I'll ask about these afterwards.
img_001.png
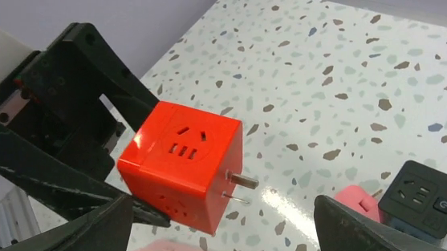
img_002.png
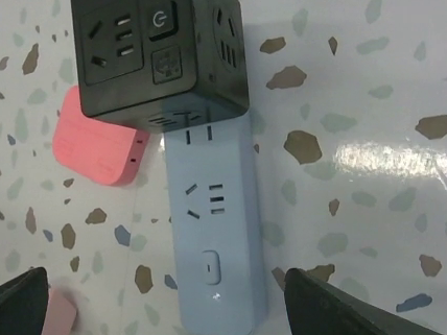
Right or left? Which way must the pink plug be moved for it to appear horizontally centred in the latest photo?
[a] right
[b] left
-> [a]
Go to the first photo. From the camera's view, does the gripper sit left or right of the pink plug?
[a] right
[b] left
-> [b]
